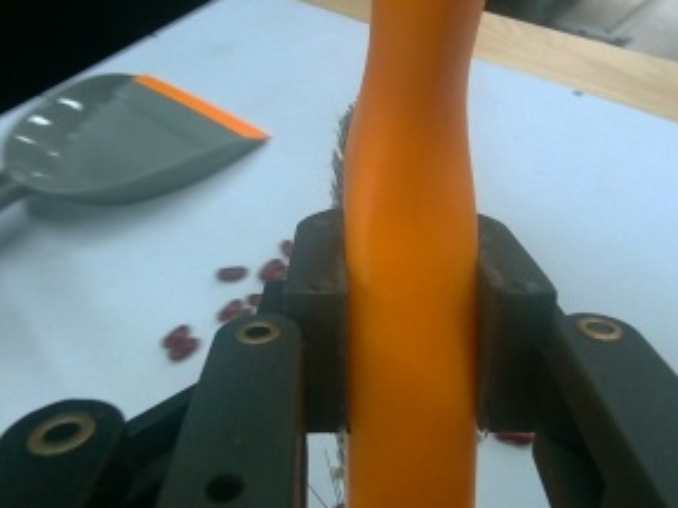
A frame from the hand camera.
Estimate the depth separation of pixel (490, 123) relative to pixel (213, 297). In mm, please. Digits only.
57
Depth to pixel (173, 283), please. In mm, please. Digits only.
310
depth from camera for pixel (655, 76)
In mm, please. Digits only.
385
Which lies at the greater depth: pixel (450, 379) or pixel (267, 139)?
pixel (267, 139)
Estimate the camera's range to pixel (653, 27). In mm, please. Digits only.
1605
